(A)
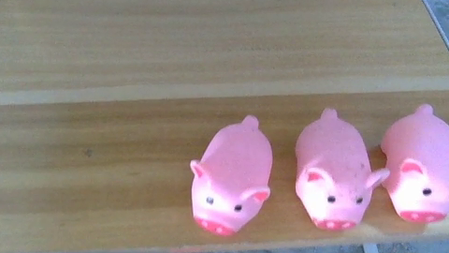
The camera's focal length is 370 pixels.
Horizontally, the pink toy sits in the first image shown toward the right.
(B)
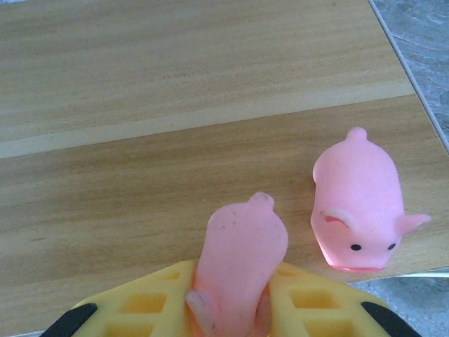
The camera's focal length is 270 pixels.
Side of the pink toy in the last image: right.
